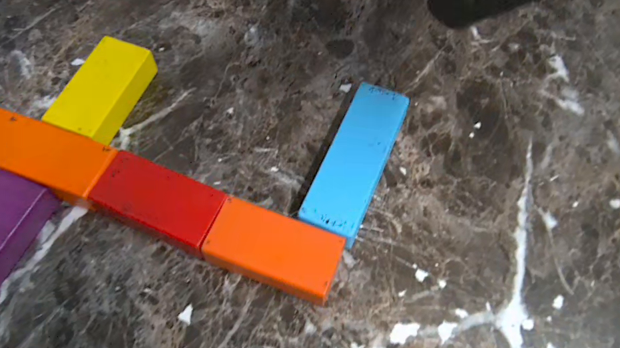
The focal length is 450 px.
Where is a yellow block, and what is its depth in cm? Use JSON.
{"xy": [91, 108], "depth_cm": 23.2}
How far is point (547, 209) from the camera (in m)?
0.24
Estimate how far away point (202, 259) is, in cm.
21.6
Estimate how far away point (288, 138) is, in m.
0.25
